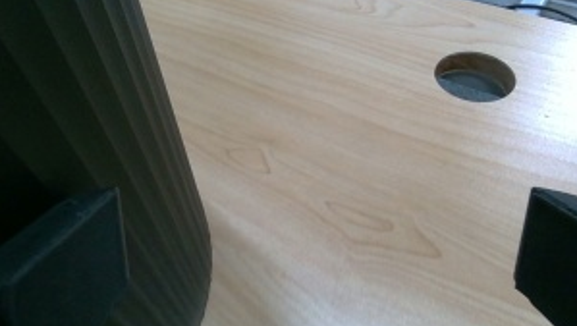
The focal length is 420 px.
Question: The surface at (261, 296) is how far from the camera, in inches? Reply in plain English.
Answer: The estimated depth of the surface at (261, 296) from the camera is 7.5 in.

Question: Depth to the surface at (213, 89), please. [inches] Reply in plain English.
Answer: The camera sees the surface at (213, 89) at a depth of 11.2 in.

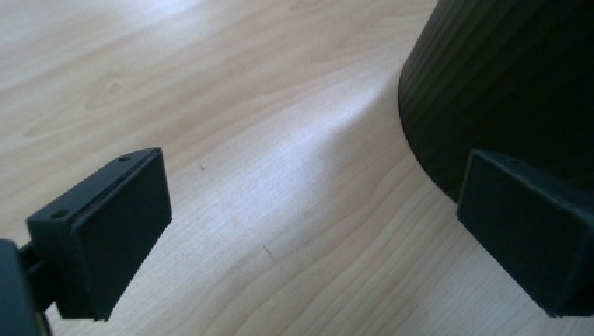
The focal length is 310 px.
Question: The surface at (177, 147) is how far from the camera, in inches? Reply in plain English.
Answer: The estimated depth of the surface at (177, 147) from the camera is 8.2 in.

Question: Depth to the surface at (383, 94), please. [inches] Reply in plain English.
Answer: The camera sees the surface at (383, 94) at a depth of 9.5 in.

